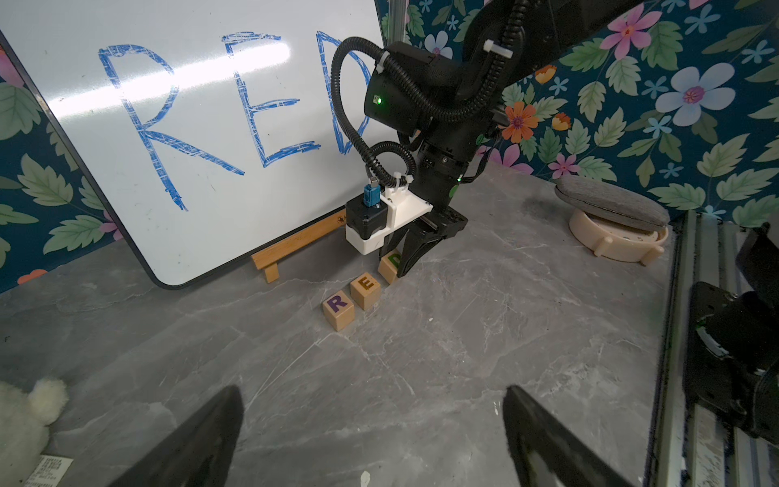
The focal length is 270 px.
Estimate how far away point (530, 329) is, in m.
0.358
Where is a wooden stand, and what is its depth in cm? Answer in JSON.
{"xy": [269, 256], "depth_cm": 36.7}
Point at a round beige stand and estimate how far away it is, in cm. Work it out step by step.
Location: (626, 244)
Edge pixels: (612, 259), (619, 224)
Size in the image = √((619 − 612)² + (259 − 224)²) = 36 px
Physical size ≈ 5.8 cm
Depth = focal length × physical size / size in the image = 270 × 5.8 / 36 = 43.5 cm
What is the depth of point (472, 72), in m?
0.225
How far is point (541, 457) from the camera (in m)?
0.074
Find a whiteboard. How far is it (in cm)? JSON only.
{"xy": [182, 90], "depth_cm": 29.8}
